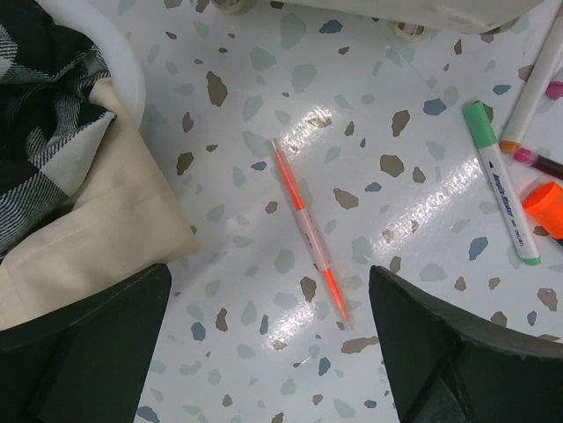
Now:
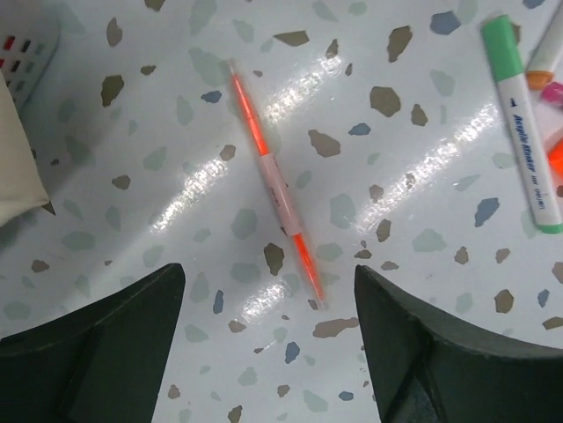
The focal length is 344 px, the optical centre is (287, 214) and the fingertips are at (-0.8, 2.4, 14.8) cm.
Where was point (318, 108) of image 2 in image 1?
[340, 172]
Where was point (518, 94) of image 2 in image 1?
[494, 159]
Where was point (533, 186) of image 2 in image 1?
[513, 227]
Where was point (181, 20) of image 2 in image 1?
[236, 112]
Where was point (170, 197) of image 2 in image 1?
[226, 243]
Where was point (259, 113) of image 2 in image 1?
[295, 177]
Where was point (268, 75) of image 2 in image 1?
[302, 149]
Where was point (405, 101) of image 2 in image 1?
[408, 165]
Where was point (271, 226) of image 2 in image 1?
[305, 263]
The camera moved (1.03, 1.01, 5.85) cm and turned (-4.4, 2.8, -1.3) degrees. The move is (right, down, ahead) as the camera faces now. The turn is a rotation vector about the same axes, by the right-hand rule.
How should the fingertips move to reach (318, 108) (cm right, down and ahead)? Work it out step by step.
Match in image 1: (340, 172)
Lens distortion: small
Without the rotation = (340, 172) rotated by (4.4, -2.8, 1.3) degrees = (325, 146)
Disparity in y = 146 - 108 = 38 px
Pixels from centre = 146 - 214 = -68 px
Depth = (focal length * move down - pixels from centre * move ahead) / disparity = (344 * 1.01 - (-68) * 5.85) / 38 = (347.44 - (-397.8)) / 38 = 745.24 / 38 = 19.6 cm
Right of the camera = (x - centre x) * depth / focal length = (318 - 287) * 19.6 / 344 = 1.8 cm
Down from the camera = (y - centre y) * depth / focal length = (108 - 214) * 19.6 / 344 = -6.0 cm
Offset = (right, down, depth) - fingertips = (1.8, -6.0, 19.6) - (-0.8, 2.4, 14.8) = (2.6, -8.4, 4.8) cm
Between the fingers? no
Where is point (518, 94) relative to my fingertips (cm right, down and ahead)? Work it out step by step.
Match in image 1: (494, 159)
Lens distortion: small
Without the rotation = (494, 159) rotated by (4.4, -2.8, 1.3) degrees = (476, 138)
Disparity in y = 138 - 94 = 44 px
Pixels from centre = 138 - 214 = -76 px
Depth = (focal length * move down - pixels from centre * move ahead) / disparity = (344 * 1.01 - (-76) * 5.85) / 44 = (347.44 - (-444.6)) / 44 = 792.04 / 44 = 18.0 cm
Right of the camera: about 12.3 cm
Down from the camera: about -6.3 cm
Offset = (right, down, depth) - fingertips = (12.3, -6.3, 18.0) - (-0.8, 2.4, 14.8) = (13.1, -8.7, 3.2) cm
Between the fingers? no
